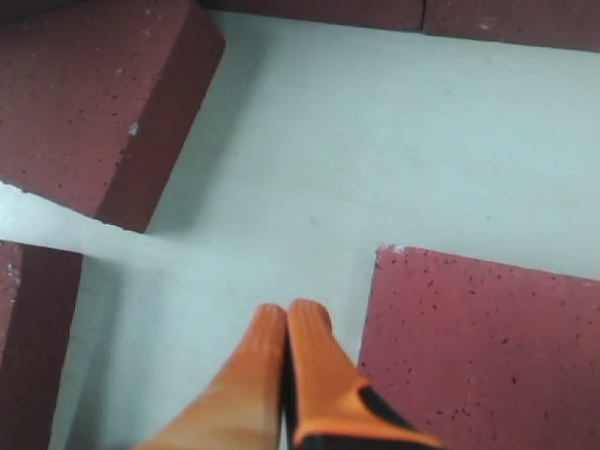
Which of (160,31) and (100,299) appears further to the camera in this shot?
(100,299)

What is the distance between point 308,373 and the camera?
0.09 meters

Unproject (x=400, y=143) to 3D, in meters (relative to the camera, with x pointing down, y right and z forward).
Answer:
(-0.042, 0.052, 0.262)

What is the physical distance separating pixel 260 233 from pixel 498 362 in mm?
129

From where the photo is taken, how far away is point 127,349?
10.51 inches

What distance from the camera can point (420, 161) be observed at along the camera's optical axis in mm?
259

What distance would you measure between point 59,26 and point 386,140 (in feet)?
0.58

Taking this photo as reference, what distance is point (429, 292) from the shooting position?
19.9 centimetres

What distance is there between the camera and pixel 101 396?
0.27 m

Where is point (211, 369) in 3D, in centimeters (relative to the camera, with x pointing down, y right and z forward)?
(7.3, -4.5, 25.8)

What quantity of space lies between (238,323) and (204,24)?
6.29 inches

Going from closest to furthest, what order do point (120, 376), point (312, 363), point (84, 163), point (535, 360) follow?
point (312, 363), point (535, 360), point (84, 163), point (120, 376)

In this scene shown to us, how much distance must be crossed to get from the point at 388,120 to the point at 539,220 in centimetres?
8.8

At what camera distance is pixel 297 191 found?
0.27m

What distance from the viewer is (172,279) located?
0.27m

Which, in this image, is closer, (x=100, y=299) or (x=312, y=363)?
(x=312, y=363)

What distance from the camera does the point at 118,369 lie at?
0.27 metres

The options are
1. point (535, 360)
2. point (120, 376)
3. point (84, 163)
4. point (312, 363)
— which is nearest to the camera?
point (312, 363)

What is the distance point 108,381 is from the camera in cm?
26.6

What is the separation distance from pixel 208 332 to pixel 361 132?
0.430 feet

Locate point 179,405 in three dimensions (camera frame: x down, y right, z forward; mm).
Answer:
(90, -60, 258)

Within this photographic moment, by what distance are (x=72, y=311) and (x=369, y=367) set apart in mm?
167
